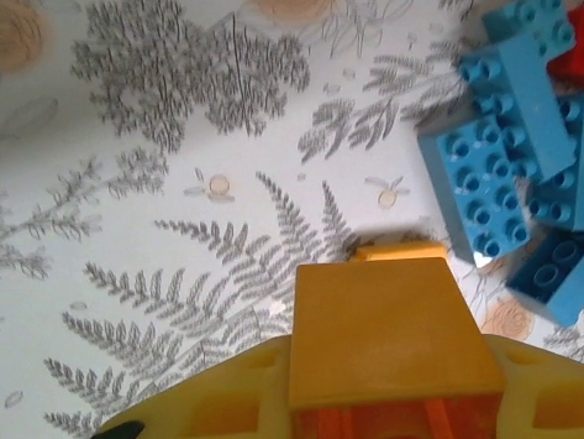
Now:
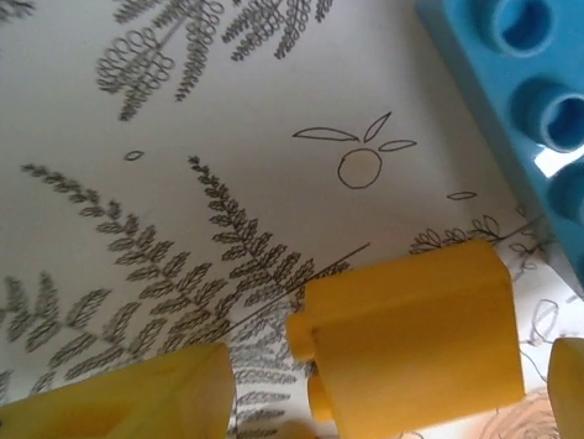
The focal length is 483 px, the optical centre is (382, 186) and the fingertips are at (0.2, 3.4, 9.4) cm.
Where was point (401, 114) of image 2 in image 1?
[406, 178]
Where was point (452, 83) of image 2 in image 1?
[426, 169]
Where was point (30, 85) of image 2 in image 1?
[272, 142]
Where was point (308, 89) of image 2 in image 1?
[374, 163]
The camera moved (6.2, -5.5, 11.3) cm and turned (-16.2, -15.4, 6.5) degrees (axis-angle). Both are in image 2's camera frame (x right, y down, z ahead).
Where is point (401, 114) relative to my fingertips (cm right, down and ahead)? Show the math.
In image 1: (406, 178)
Lens distortion: small
With the camera's turn undone = (406, 178) rotated by (16.2, 15.4, -6.5) degrees = (537, 21)
Parallax in x = 537 - 401 = 136 px
Pixels from centre = 537 - 382 = 155 px
Depth = (focal length * move right - pixels from centre * move ahead) / parallax = (483 * 6.2 - 155 * 11.3) / 136 = (2994.6 - 1751.5) / 136 = 1243.1 / 136 = 9.1 cm
Right of the camera = (x - centre x) * depth / focal length = (401 - 382) * 9.1 / 483 = 0.4 cm
Down from the camera = (y - centre y) * depth / focal length = (114 - 186) * 9.1 / 483 = -1.4 cm
Offset = (right, down, depth) - fingertips = (0.4, -1.4, 9.1) - (0.2, 3.4, 9.4) = (0.2, -4.8, -0.3) cm
Between the fingers? no
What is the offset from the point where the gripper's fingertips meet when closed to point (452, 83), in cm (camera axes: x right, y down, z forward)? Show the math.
In image 1: (426, 169)
Lens distortion: small
With the camera's turn undone = (426, 169) rotated by (16.2, 15.4, -6.5) degrees = (560, 7)
Parallax in x = 560 - 452 = 108 px
Pixels from centre = 560 - 382 = 178 px
Depth = (focal length * move right - pixels from centre * move ahead) / parallax = (483 * 6.2 - 178 * 11.3) / 108 = (2994.6 - 2011.4) / 108 = 983.2 / 108 = 9.1 cm
Right of the camera = (x - centre x) * depth / focal length = (452 - 382) * 9.1 / 483 = 1.3 cm
Down from the camera = (y - centre y) * depth / focal length = (83 - 186) * 9.1 / 483 = -1.9 cm
Offset = (right, down, depth) - fingertips = (1.3, -1.9, 9.1) - (0.2, 3.4, 9.4) = (1.1, -5.3, -0.3) cm
Between the fingers? no
